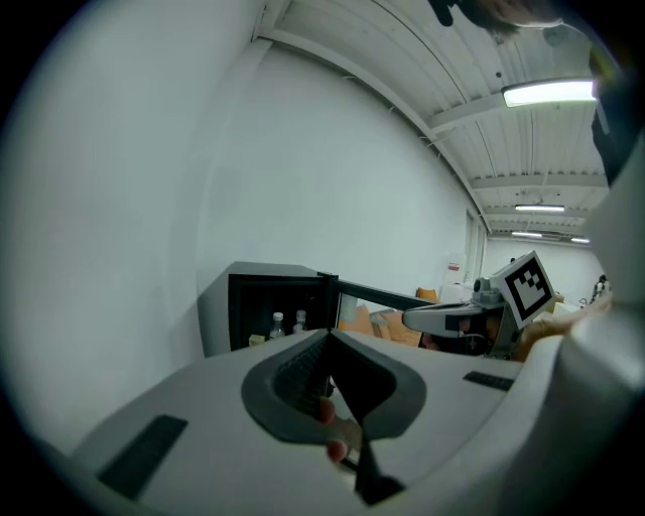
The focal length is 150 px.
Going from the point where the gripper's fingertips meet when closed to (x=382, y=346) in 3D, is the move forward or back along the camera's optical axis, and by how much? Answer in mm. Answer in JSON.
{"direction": "back", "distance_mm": 30}

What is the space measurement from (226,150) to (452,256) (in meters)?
2.831

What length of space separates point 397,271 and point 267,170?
1.340m

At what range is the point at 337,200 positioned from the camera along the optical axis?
986 millimetres

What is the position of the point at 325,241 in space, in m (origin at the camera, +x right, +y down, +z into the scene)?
(-0.010, -0.090, 0.971)

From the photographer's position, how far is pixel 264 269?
58.4cm

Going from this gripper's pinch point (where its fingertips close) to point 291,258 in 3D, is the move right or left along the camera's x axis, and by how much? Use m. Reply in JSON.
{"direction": "left", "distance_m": 0.211}

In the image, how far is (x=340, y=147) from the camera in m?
0.960

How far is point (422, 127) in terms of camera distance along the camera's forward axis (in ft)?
4.251

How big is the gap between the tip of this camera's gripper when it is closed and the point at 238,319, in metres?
0.469

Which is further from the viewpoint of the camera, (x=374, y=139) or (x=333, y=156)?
(x=374, y=139)

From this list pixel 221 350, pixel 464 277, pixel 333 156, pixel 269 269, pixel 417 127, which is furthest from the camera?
pixel 464 277

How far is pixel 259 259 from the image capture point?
2.579ft

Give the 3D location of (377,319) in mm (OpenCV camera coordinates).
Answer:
(397, 506, 1105)

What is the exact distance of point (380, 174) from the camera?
3.840 feet

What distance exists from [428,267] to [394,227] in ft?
2.954

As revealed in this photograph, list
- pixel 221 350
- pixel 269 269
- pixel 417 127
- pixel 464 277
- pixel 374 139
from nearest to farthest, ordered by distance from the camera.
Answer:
pixel 269 269, pixel 221 350, pixel 374 139, pixel 417 127, pixel 464 277

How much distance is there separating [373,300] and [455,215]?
110.33 inches

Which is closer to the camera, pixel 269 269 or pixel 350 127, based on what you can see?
pixel 269 269

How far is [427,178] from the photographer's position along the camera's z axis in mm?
1584

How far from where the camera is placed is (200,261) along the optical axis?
63.2 centimetres

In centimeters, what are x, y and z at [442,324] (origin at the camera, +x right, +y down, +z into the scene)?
(14.0, 8.3, 14.8)

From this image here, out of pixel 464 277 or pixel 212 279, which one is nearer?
pixel 212 279

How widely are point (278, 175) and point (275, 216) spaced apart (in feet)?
0.774

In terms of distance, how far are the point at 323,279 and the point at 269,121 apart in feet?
3.193

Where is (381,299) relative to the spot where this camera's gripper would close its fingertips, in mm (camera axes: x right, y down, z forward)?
(158, 82, 327)

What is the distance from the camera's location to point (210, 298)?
2.190 ft
